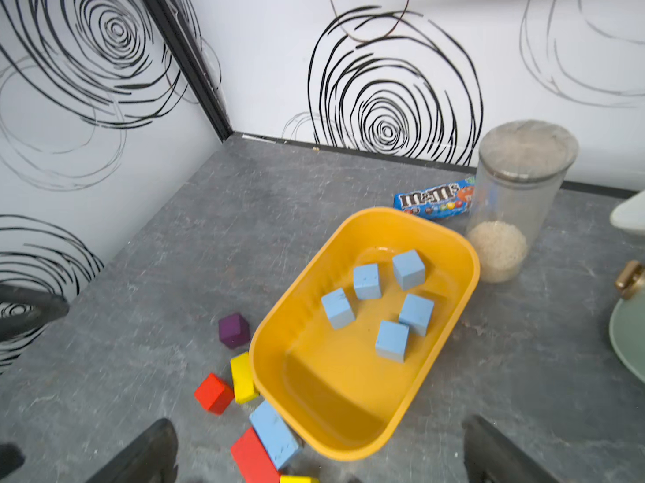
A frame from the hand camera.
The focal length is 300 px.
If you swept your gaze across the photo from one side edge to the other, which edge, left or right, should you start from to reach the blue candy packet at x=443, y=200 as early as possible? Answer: right
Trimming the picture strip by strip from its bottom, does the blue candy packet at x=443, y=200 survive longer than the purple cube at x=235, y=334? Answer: yes
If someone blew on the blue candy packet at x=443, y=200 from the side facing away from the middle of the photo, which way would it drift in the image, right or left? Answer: left
